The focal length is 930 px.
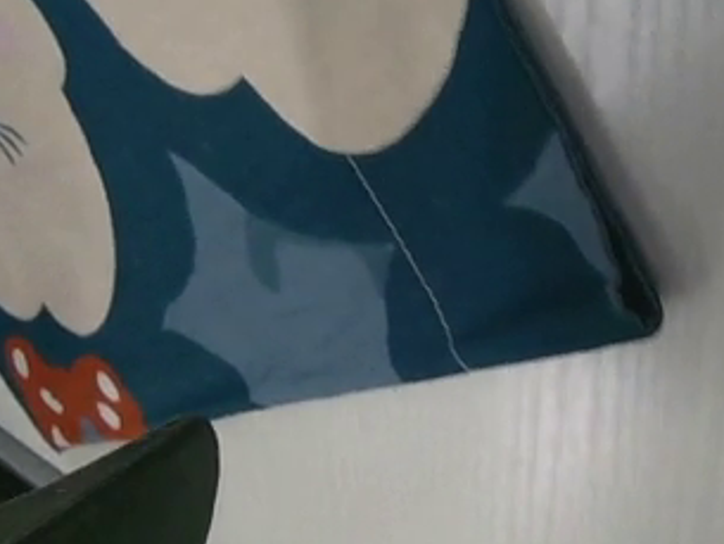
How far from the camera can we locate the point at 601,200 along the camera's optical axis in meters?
0.14

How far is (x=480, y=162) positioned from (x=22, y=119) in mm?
145

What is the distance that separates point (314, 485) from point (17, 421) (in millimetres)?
217

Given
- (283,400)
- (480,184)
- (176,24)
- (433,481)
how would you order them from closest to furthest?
(480,184), (176,24), (433,481), (283,400)

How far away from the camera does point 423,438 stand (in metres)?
0.20

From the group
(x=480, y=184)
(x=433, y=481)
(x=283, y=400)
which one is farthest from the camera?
(x=283, y=400)

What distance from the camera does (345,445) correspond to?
23.1 centimetres

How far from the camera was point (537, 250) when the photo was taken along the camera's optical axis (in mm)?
148

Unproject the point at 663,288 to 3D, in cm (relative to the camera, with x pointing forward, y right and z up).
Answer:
(13.5, 4.5, -0.2)

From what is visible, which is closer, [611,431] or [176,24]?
[611,431]

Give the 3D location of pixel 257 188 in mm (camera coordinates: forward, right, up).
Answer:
(194, -20, 17)

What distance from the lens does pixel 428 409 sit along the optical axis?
0.20m

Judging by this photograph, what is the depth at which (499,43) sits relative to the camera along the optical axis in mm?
131

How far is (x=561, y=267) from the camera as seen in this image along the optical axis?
14.6cm

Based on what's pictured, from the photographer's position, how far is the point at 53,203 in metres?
0.26

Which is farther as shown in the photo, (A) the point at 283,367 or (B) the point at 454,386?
(A) the point at 283,367

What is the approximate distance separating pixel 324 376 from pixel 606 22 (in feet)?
0.39

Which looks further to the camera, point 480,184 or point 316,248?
point 316,248

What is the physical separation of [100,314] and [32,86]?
2.83 inches

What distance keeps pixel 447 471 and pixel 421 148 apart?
0.272 ft

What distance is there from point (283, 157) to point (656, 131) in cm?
8.0

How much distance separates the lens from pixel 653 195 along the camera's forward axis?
0.13 m

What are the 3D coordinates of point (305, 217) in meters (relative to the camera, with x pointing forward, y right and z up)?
(0.188, -0.011, 0.011)
